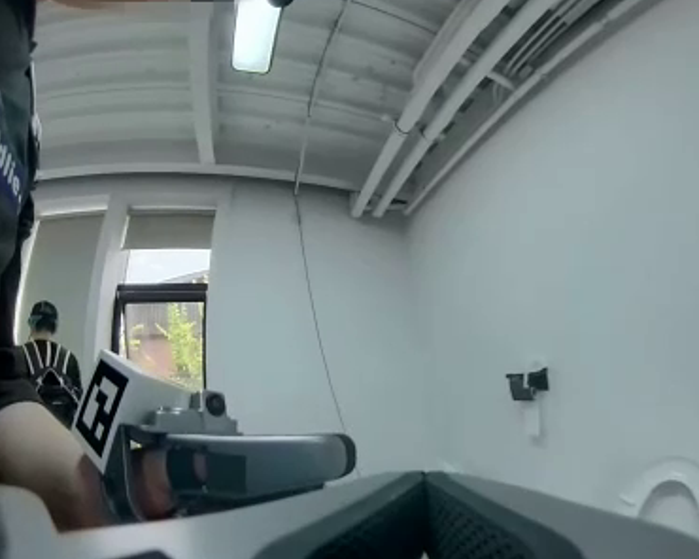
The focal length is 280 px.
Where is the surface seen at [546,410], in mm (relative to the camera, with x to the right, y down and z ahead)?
(884, 586, 990)

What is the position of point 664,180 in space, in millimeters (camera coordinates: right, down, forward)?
(1055, -422, 615)

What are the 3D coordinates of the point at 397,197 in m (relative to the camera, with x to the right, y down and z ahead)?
(0.406, -0.735, 2.503)

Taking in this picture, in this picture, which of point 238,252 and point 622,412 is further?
point 238,252

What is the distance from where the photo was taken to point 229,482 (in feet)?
0.465

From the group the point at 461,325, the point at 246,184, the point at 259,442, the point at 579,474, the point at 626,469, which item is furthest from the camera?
the point at 246,184

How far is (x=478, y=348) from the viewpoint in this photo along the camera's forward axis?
1.492 m

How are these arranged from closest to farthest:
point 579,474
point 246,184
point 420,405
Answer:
point 579,474 → point 420,405 → point 246,184

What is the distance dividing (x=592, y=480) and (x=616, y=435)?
0.247 meters

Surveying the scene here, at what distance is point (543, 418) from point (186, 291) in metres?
2.411

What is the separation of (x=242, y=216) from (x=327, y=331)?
3.591 feet

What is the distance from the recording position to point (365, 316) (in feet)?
6.977

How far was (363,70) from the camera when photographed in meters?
1.658

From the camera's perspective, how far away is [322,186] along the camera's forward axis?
2.504 m

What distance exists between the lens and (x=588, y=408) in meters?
0.797

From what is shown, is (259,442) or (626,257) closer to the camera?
(259,442)

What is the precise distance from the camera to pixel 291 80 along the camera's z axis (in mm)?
1715

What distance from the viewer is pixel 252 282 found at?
2048mm

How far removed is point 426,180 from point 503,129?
820mm

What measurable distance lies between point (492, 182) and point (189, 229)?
82.47 inches

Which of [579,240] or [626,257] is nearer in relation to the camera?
[626,257]

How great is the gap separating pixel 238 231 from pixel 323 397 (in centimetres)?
135.6

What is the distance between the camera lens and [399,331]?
213.1 centimetres
